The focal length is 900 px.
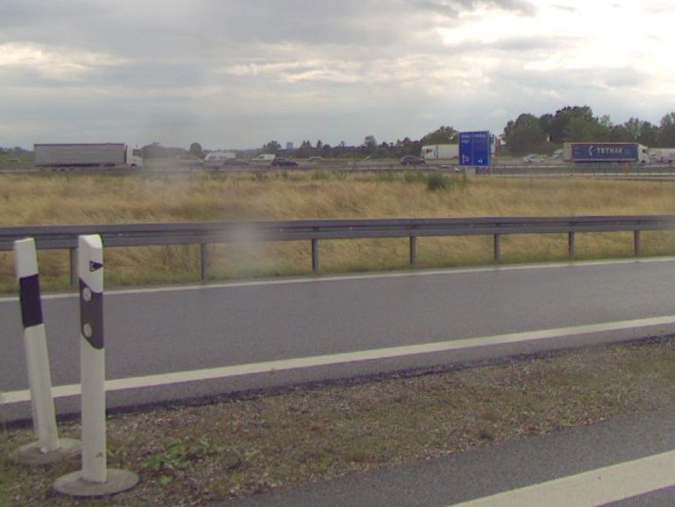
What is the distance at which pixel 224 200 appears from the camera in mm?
39391

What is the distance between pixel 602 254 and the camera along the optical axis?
1657 cm

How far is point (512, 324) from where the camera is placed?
8.44 meters

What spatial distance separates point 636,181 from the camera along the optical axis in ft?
244

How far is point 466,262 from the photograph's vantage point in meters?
14.6

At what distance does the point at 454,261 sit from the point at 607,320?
20.1 ft

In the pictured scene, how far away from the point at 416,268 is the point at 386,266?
47cm

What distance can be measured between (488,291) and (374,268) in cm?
303

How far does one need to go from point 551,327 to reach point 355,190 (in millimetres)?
35391

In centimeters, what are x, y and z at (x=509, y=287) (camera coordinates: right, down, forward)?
(210, 37, 1142)

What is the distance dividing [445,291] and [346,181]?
127ft

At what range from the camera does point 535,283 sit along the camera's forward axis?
11.7 m

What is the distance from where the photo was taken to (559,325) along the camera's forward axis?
27.8 feet

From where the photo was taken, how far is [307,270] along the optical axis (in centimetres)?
1306

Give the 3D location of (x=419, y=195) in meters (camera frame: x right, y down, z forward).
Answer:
(3.63, -2.56, 41.24)

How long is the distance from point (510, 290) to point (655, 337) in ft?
10.6

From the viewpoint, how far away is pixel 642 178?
242 ft

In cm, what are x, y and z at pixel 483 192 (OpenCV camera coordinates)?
(688, -282, 4353)
